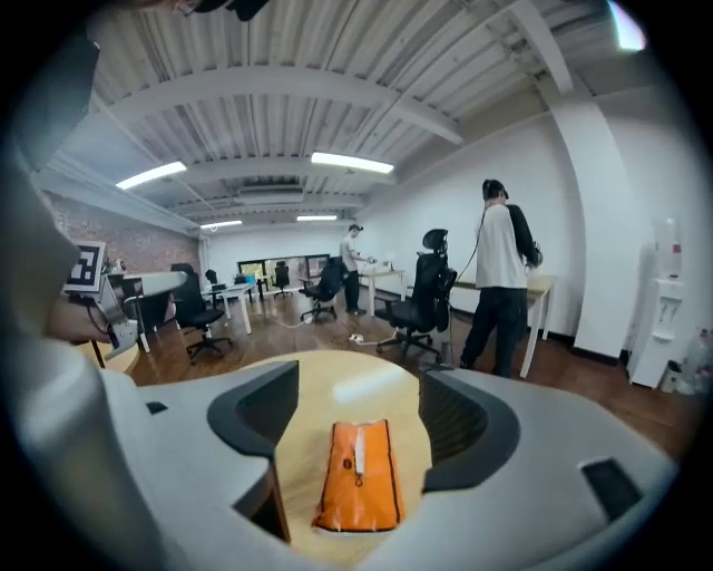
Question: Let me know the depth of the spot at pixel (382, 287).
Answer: Roughly 464.5cm

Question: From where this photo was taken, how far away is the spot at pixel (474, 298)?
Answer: Roughly 222.5cm

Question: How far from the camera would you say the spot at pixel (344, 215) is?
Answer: Roughly 540.1cm

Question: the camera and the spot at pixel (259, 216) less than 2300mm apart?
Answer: No

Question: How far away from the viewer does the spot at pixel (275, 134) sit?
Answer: Roughly 177.9cm

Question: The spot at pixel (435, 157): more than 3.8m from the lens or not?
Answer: No

